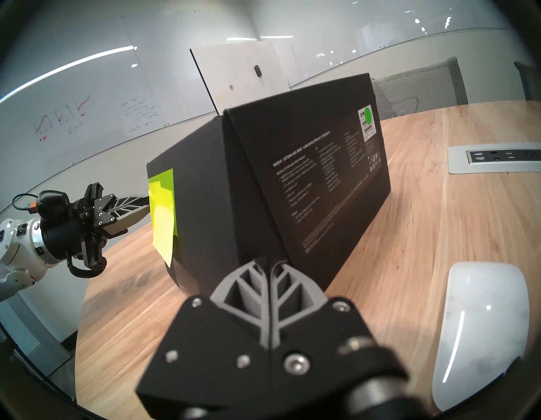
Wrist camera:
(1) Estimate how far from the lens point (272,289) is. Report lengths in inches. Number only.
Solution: 3.5
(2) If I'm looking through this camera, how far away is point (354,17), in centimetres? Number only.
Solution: 185.5
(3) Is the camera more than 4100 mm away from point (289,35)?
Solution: No
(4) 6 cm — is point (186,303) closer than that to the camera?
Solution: No
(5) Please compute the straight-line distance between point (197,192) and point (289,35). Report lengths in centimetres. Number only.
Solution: 317.7
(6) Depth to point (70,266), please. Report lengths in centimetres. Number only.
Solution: 23.0
